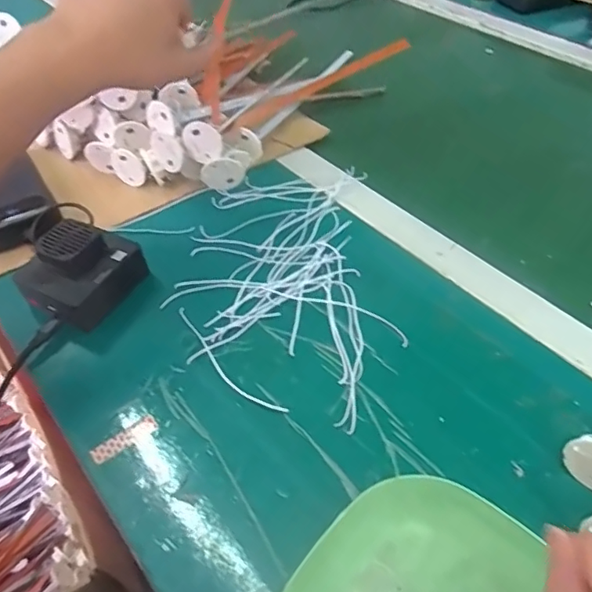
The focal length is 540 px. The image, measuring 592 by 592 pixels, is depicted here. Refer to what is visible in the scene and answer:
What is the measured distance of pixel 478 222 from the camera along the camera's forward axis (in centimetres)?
50.9

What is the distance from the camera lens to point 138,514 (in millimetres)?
323

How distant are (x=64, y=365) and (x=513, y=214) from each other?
419mm

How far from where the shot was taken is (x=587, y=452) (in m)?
0.308

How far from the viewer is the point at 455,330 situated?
40.5cm

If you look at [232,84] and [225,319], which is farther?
[232,84]

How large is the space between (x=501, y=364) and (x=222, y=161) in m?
0.295

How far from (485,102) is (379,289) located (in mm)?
388

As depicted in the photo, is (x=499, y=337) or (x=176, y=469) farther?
(x=499, y=337)

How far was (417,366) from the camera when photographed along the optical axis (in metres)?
0.385

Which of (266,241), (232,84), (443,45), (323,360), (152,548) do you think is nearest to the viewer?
(152,548)

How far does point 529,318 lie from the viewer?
1.354 ft

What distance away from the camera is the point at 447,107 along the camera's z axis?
0.670 meters

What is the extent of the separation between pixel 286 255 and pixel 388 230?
3.80 inches

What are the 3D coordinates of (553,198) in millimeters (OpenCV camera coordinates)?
(257, -98, 540)

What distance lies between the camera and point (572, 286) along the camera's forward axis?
446 millimetres

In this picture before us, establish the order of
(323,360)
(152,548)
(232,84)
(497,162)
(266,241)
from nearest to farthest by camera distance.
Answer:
1. (152,548)
2. (323,360)
3. (266,241)
4. (497,162)
5. (232,84)

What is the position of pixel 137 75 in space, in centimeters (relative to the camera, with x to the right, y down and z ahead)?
(-11.2, -15.6, 38.1)

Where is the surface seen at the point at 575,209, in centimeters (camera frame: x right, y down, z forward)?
(27.2, -8.4, 52.5)

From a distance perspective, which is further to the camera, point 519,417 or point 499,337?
point 499,337

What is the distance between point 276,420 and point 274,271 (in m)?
0.133

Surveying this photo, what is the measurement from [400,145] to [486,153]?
0.315 feet

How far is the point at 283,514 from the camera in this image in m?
0.323
